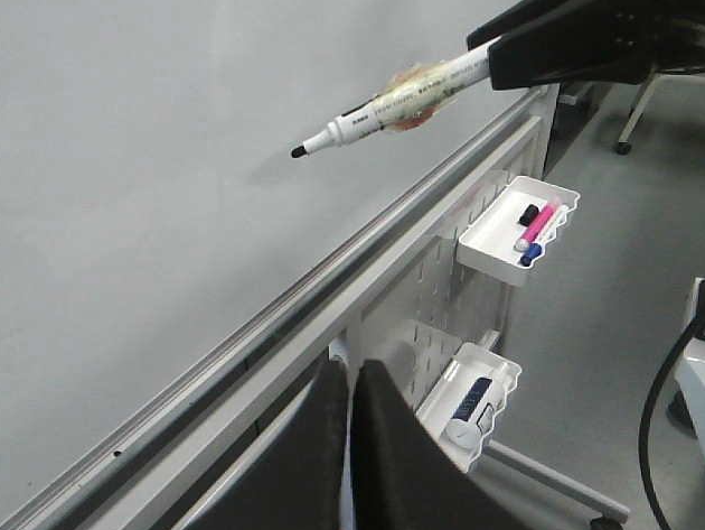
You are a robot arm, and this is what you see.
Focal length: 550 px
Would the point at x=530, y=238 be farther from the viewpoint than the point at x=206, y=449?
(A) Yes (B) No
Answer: (A)
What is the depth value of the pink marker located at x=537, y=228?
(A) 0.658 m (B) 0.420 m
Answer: (A)
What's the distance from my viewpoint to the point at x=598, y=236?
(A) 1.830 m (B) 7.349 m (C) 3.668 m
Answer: (A)
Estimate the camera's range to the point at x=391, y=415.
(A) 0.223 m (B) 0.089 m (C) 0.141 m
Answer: (B)
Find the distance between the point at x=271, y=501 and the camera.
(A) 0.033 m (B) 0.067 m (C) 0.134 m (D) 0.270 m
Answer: (B)
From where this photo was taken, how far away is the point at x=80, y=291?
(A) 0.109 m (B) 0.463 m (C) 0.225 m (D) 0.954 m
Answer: (C)
